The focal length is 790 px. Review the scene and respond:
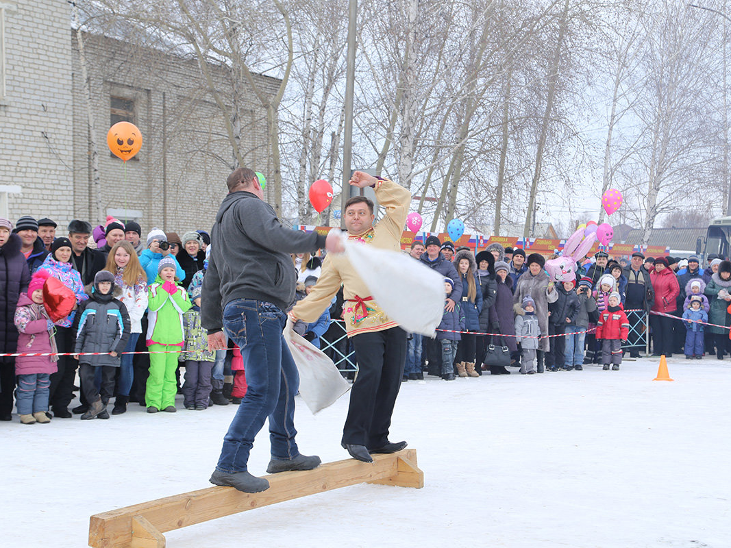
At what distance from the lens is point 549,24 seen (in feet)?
58.2

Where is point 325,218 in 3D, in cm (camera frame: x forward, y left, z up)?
(2262, 115, 161)

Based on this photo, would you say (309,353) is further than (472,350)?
No

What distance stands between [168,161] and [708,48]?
19.2 metres

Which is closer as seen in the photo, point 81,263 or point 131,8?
point 81,263

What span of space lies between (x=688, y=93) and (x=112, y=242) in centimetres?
2447

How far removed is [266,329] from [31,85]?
13.6 m

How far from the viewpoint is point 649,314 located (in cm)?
1565

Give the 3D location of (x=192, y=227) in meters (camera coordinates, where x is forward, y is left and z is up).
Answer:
(24.83, 5.50, 1.49)

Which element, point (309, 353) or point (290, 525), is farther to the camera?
point (309, 353)

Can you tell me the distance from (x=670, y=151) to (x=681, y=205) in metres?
2.80

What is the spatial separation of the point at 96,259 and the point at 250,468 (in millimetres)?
4116

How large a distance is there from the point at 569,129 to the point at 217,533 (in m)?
16.7

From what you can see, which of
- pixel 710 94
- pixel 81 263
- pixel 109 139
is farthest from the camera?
pixel 710 94

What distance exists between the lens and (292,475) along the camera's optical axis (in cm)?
457

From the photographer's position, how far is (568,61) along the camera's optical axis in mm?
17938

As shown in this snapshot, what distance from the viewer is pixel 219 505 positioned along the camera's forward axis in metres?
4.13

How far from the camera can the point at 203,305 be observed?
4.62 m

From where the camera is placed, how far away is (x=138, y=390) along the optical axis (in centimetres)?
862

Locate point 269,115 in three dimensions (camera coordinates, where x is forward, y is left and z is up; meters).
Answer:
(19.61, 2.40, 3.97)

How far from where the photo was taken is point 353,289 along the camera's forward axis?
5246mm

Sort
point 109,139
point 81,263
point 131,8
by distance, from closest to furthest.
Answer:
1. point 81,263
2. point 109,139
3. point 131,8

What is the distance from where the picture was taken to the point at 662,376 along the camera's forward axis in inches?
461
